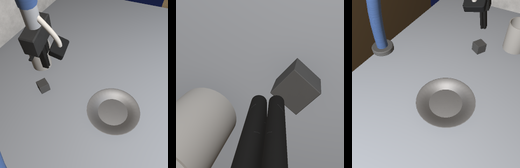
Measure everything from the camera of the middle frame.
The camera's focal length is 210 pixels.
1. Lateral shift needed to align the end effector with the block at (297, 86) in millimetres? Just the number. Positive means right.
26
2. Distance from the end of the fingers to the mug at (184, 132), please. (in millimetres) Just the number.
128
3. Along the gripper's forward direction, how far do the fingertips have left to the block at (297, 86) in millimetres? Just the number.
96
